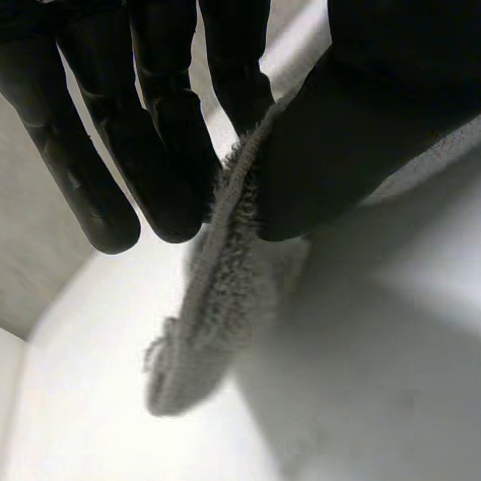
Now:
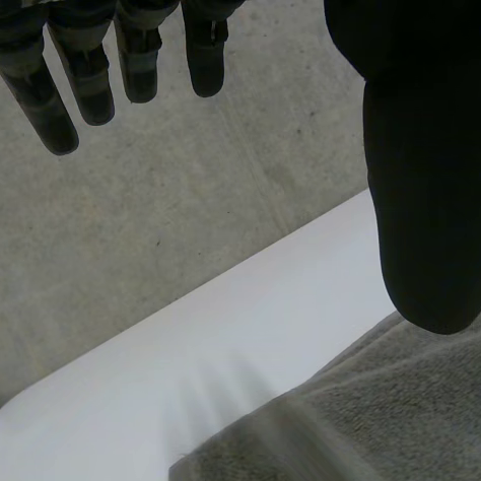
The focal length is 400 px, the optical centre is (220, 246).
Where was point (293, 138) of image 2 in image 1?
out of view
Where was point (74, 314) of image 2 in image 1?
[59, 232]
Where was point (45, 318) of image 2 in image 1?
[33, 245]
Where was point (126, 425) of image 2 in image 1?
[142, 296]
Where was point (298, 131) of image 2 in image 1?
out of view
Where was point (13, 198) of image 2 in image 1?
out of view
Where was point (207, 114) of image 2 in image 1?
out of view
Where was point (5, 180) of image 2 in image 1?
out of view
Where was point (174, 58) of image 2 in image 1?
out of view
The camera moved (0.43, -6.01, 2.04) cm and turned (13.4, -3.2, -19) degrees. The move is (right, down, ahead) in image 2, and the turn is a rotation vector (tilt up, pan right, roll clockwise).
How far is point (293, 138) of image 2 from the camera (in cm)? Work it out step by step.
Same point in image 1: out of view, so can't triangulate
Estimated depth ≈ 69.8 cm
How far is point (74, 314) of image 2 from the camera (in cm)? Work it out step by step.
Same point in image 1: (59, 232)
Lens distortion: small
Corrected for the turn = (59, 232) rotated by (-13.4, 3.2, 19) degrees = (81, 276)
Disparity in y = 276 - 314 = -38 px
Pixels from centre = 276 - 246 = 30 px
Depth = (focal length * move down - pixels from centre * move ahead) / disparity = (400 * (-6.01) - 30 * 2.04) / (-38) = (-2404 - 61.2) / (-38) = -2465.2 / (-38) = 64.9 cm
